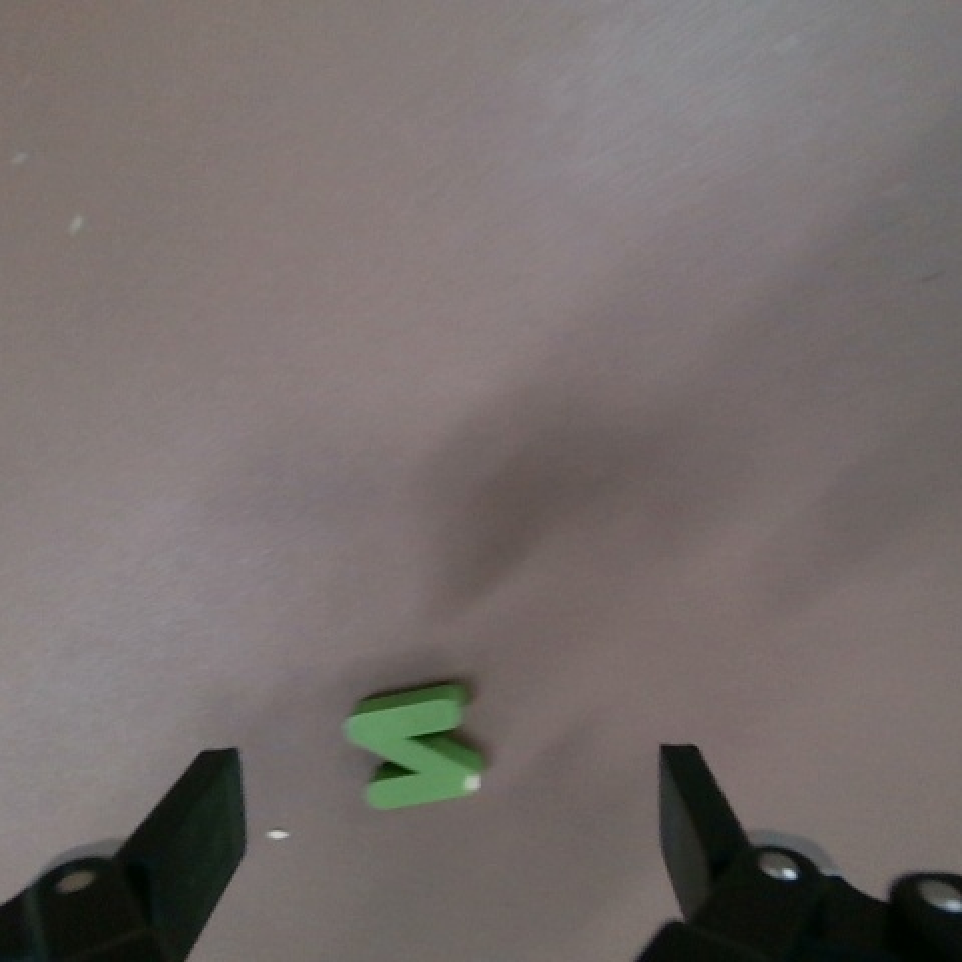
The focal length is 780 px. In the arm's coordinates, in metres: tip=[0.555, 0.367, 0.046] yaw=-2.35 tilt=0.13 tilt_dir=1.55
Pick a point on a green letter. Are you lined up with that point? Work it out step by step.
Green letter: pixel (413, 748)
Where the gripper would land: (478, 661)
Gap right in the picture ≈ -0.017 m
Gap up in the picture ≈ -0.023 m
Picture right, in the arm's axes = (cos(yaw), sin(yaw)) = (cos(-2.35), sin(-2.35)) = (-0.703, -0.711)
Picture up, in the arm's axes = (-sin(yaw), cos(yaw)) = (0.711, -0.703)
Move = gap right × picture right + gap up × picture up = -0.017 × (-0.703, -0.711) + (-0.023) × (0.711, -0.703) = (-0.004, 0.028) m
Goal = tip + move = (0.555, 0.367) + (-0.004, 0.028) = (0.551, 0.395) m
Distance to move = √((-0.004)² + 0.028²) = 0.028 m
Lined up (within 0.02 m)? 0.028 ≥ 0.02, so no
